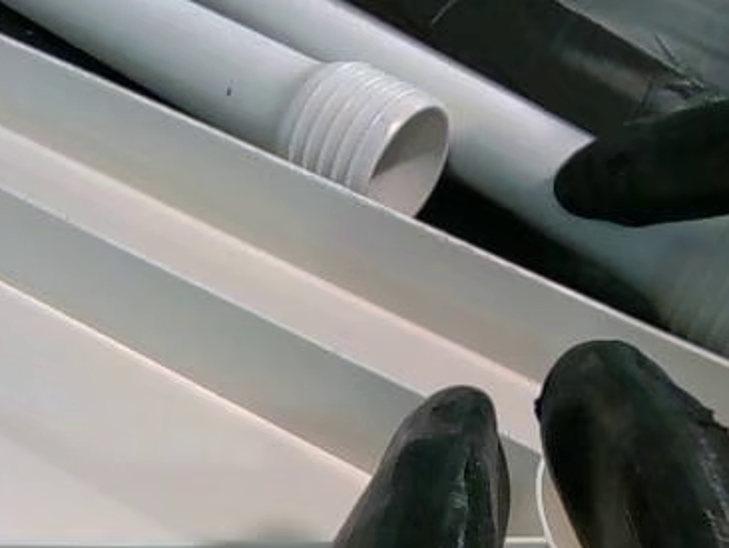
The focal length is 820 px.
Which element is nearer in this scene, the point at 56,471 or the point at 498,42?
the point at 56,471

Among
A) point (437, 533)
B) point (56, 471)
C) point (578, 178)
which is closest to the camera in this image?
point (437, 533)

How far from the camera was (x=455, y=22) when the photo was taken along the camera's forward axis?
0.36 metres

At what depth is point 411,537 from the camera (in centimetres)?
6.8

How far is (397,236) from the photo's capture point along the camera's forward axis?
0.681ft

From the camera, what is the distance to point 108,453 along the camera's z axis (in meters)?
0.17

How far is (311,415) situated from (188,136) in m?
0.09

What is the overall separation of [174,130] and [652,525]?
188mm

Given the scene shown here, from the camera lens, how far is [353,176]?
23.6cm

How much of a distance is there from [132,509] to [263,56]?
0.16 m

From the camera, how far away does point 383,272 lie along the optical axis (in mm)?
213

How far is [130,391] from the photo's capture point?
18.6cm

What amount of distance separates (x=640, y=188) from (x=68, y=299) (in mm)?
150

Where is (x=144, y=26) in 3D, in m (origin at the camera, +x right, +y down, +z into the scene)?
(-0.075, -0.086, 0.295)

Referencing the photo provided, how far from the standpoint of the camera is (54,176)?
0.788 feet

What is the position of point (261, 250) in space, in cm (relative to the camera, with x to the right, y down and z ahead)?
(-2.7, -0.6, 22.6)

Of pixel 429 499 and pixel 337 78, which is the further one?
pixel 337 78

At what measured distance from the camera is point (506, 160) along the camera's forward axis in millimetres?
266

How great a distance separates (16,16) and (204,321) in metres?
0.20

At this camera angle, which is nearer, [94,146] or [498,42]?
[94,146]

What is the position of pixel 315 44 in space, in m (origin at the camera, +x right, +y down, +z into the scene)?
(-0.017, -0.086, 0.311)

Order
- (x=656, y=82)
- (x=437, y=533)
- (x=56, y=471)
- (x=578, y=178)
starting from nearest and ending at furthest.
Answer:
(x=437, y=533)
(x=56, y=471)
(x=578, y=178)
(x=656, y=82)

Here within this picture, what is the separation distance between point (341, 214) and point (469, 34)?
0.570ft
